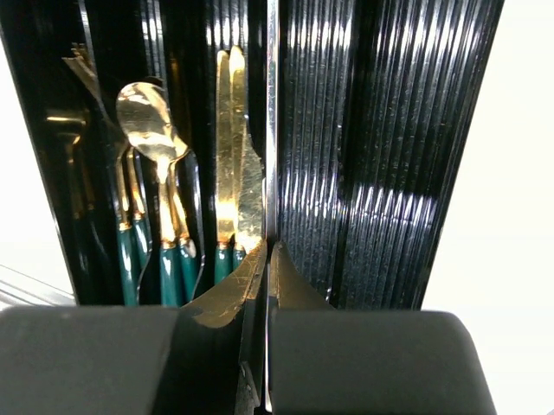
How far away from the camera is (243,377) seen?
6.1cm

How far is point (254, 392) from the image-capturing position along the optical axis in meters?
0.072

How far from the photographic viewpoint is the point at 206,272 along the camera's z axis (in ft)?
0.752

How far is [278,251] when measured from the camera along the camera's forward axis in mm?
125

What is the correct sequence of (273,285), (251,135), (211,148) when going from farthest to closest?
1. (211,148)
2. (251,135)
3. (273,285)

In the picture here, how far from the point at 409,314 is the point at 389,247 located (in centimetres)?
16.1

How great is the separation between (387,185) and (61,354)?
162 millimetres

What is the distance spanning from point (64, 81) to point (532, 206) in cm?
25.5

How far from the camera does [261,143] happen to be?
0.176 m

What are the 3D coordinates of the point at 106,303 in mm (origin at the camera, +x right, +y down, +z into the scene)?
(-134, 74, 252)

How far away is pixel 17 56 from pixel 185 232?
12.8 cm

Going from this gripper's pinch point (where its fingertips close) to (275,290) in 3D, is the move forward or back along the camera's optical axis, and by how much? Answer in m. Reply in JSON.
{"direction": "back", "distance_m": 0.060}

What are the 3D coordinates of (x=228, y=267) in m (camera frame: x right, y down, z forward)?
(-0.036, 0.041, 0.221)

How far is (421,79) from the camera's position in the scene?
0.150 meters

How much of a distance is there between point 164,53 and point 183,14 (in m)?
0.020

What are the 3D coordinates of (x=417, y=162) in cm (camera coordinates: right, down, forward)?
(6.5, -2.0, 16.5)

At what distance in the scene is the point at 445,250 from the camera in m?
0.182

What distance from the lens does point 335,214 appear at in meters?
0.188

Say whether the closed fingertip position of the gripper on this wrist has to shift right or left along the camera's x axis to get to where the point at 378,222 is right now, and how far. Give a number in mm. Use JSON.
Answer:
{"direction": "right", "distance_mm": 57}

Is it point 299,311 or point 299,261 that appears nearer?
point 299,311

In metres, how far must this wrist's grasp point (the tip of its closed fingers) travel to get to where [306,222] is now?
0.050

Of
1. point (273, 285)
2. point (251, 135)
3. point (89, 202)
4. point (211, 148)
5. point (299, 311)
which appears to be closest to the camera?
point (299, 311)

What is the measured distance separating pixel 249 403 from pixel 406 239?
131 millimetres

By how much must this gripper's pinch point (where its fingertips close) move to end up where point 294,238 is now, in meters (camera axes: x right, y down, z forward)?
(0.012, 0.001, 0.053)

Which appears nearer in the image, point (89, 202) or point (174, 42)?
point (174, 42)

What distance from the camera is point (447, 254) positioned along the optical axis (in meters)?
0.182
